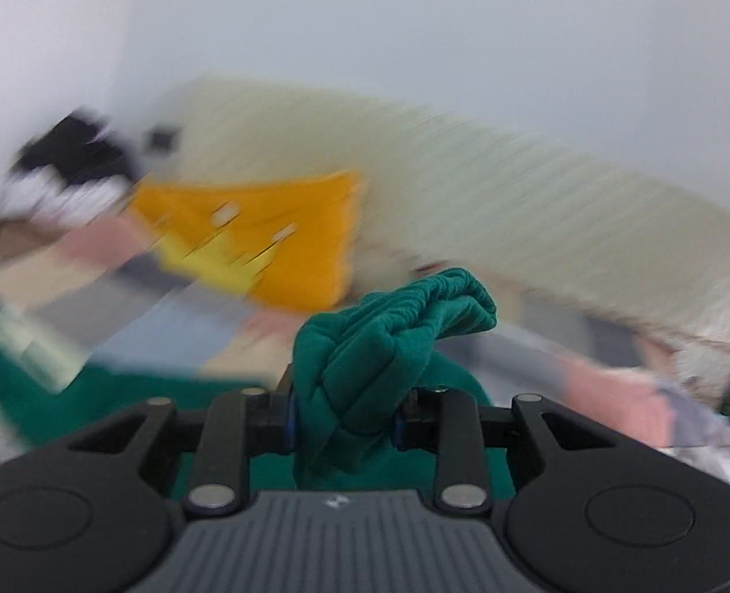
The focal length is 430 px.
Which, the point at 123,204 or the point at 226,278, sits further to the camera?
the point at 123,204

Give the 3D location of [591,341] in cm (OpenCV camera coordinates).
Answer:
(51.0, 10.8, 86.8)

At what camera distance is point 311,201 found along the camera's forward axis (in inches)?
39.40

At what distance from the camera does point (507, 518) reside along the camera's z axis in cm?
5.4

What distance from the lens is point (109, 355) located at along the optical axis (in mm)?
561

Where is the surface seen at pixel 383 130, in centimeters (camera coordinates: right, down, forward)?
(5.0, -42.7, 104.7)

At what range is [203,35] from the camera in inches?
45.64

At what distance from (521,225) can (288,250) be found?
574 millimetres

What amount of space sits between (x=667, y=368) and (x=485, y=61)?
37.54 inches

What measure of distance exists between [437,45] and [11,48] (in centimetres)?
132.8

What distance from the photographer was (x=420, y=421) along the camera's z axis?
0.343ft

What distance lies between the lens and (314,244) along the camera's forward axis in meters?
0.98

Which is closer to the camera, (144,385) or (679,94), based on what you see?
(144,385)

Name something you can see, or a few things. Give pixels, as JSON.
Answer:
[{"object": "bunched sleeve", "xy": [389, 328]}]

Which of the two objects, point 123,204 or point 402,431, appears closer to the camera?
point 402,431

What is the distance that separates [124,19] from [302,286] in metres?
1.32

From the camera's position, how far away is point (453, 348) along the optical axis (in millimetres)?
762

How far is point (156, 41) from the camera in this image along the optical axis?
1202 millimetres
